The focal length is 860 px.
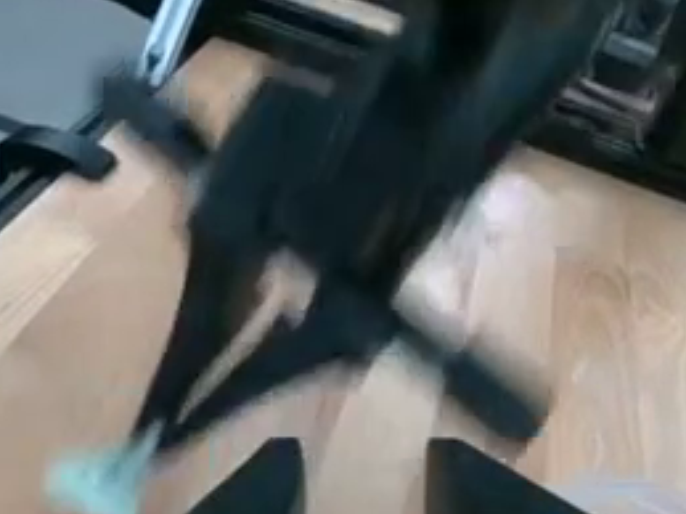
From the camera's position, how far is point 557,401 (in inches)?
16.66

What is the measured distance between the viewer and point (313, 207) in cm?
22.2

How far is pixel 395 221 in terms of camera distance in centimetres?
21.8

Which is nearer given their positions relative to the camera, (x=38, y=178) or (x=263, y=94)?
(x=263, y=94)

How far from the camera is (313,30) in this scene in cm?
68.5

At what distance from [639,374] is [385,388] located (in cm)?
15.1

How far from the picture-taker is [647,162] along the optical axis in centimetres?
64.9

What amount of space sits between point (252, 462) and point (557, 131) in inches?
23.10

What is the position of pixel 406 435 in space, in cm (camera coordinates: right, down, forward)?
(2.7, 7.8, 37.2)

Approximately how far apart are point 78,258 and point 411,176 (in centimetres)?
24.2

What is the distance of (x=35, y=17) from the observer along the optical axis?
2591 millimetres

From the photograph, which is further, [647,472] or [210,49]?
[210,49]

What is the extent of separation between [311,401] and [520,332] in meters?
0.14

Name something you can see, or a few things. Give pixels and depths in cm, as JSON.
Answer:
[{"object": "held packet", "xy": [99, 483], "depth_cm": 27.2}]

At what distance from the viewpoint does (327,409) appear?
372 millimetres

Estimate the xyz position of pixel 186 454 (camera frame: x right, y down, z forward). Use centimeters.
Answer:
(-6.2, 7.8, 32.9)

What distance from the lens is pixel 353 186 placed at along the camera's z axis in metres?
0.22

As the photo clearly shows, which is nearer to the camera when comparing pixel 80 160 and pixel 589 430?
pixel 589 430
